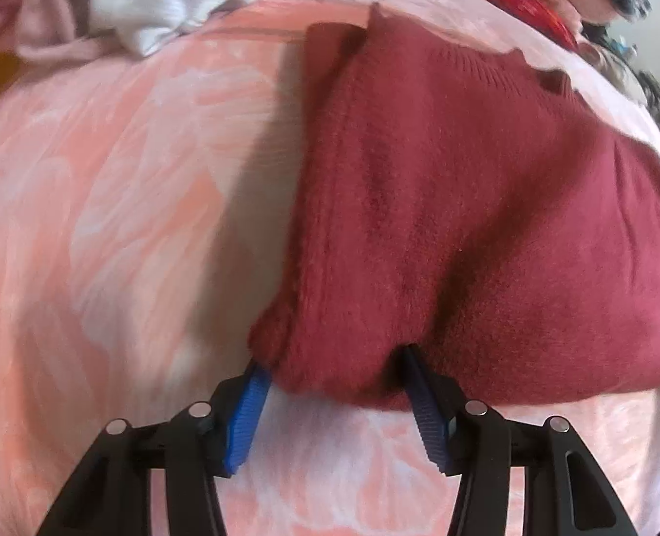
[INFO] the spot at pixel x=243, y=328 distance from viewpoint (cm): 12.3
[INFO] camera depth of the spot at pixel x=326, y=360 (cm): 10.2
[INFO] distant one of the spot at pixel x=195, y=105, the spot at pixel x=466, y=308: spot at pixel x=195, y=105
